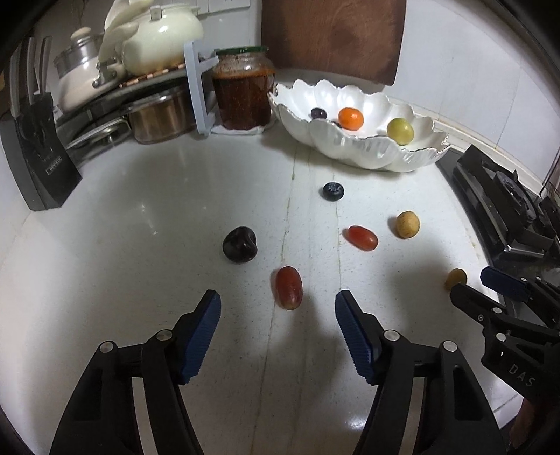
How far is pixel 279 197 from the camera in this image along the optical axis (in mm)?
222

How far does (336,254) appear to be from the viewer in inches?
7.02

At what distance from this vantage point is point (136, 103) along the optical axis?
242 millimetres

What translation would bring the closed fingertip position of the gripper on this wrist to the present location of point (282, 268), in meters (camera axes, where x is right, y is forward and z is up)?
(0.005, 0.025, 0.012)

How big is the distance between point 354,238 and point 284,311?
0.284ft

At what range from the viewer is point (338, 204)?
0.216 meters

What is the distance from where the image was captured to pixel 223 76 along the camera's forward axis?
242mm

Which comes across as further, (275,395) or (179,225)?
(179,225)

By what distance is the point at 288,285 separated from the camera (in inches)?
5.74

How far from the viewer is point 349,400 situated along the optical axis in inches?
4.18

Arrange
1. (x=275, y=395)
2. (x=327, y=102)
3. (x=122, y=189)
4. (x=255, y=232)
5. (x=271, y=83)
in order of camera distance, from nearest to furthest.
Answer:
(x=275, y=395), (x=255, y=232), (x=122, y=189), (x=271, y=83), (x=327, y=102)

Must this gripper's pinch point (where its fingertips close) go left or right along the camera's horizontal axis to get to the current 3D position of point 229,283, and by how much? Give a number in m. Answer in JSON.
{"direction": "left", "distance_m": 0.037}

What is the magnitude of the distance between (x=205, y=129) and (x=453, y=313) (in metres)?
0.394

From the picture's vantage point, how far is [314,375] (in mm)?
119

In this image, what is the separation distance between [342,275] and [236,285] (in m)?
0.084

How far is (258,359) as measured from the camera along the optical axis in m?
0.126

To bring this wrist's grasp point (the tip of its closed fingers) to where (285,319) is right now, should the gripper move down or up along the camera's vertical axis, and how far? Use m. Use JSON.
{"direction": "down", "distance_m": 0.023}

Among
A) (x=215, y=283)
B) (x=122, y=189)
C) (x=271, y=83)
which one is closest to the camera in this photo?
(x=215, y=283)

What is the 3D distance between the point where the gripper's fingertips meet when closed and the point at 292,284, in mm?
19

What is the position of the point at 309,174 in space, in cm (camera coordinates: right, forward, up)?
(3.9, 24.9, 7.6)

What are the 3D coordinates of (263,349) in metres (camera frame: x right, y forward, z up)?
(-0.009, 0.131, -0.076)

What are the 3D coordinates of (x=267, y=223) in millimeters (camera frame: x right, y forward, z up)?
(-9, 200, 13)

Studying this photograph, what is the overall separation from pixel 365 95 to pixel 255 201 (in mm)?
347

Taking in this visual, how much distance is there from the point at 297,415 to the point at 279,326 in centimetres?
6.7

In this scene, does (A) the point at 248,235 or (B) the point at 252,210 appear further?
(B) the point at 252,210

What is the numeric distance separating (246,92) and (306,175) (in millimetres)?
165

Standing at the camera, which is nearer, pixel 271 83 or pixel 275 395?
pixel 275 395
